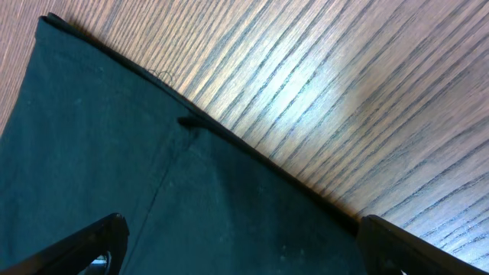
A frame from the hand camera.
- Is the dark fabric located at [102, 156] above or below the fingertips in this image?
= above
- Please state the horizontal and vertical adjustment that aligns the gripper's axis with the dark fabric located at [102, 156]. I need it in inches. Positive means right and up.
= (-4.5, -1.1)
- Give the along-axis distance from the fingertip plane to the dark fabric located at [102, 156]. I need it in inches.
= 4.1
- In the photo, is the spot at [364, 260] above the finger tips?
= no
